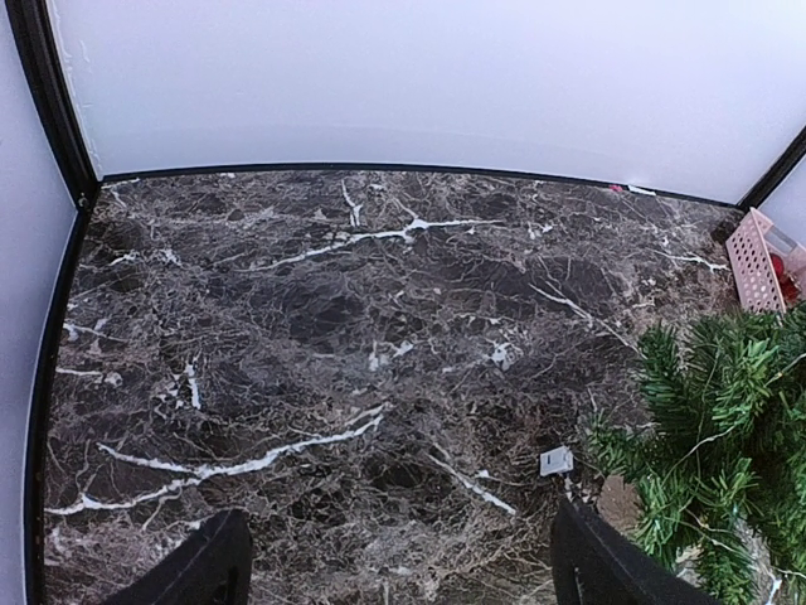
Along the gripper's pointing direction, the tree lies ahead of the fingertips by 60 mm.
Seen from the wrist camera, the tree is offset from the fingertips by 162 mm right.
